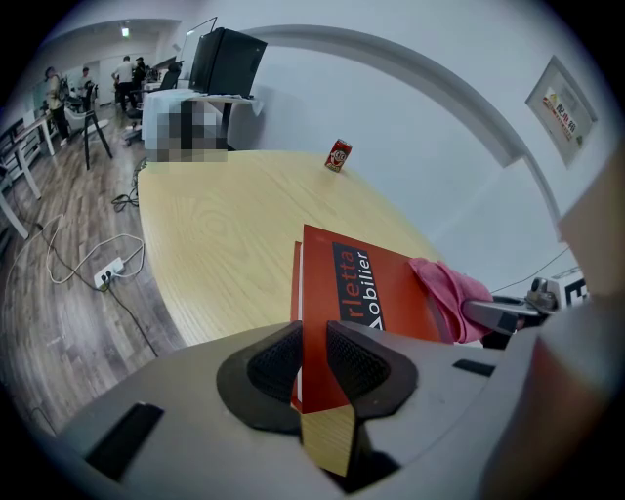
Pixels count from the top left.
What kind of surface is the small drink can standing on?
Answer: A light wood-look tabletop
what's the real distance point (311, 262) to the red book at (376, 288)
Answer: Approximately 81 mm
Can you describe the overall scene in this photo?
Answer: A gripper holds a red book with a dark title panel over a light-colored table, and a red can stands farther back. A pink cloth is held by another tool on the right. In the background, several people are in a room with white walls, desks and a dark monitor.
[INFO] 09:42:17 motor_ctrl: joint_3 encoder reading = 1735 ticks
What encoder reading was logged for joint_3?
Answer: 1735 ticks
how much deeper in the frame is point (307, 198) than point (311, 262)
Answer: Approximately 127 mm
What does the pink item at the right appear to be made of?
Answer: It appears to be made of soft fabric.
